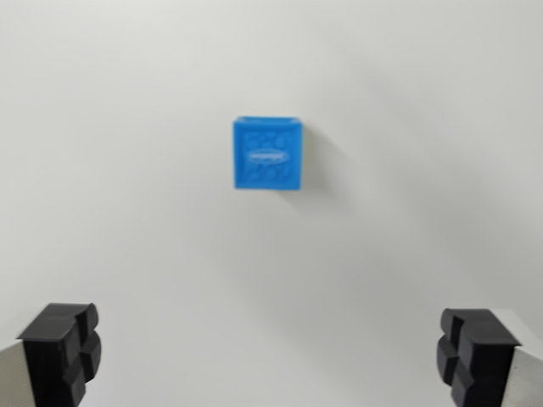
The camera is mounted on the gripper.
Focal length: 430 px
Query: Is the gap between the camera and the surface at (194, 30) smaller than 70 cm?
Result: yes
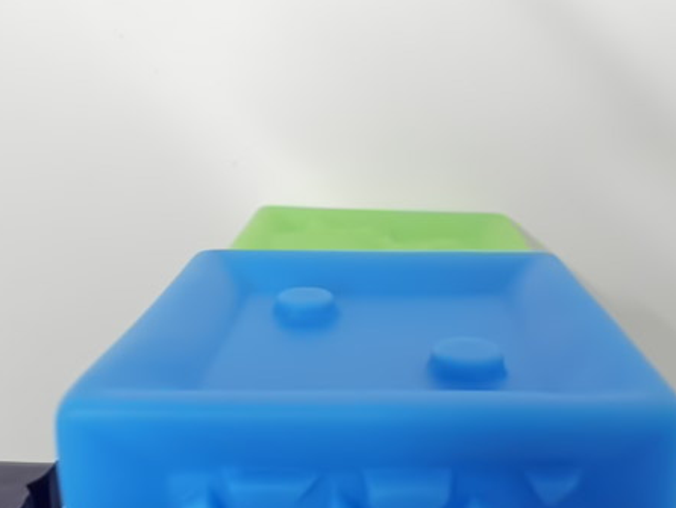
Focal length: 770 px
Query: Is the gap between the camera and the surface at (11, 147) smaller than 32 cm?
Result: yes
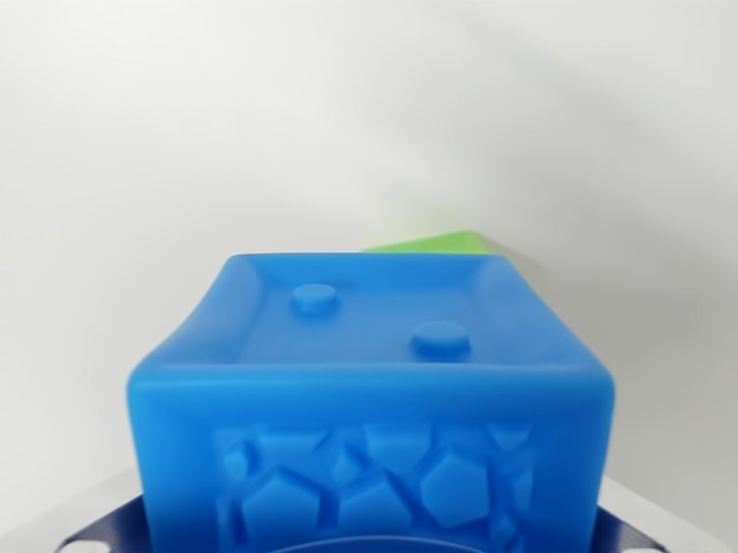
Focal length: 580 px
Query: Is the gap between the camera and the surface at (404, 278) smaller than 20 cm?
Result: yes
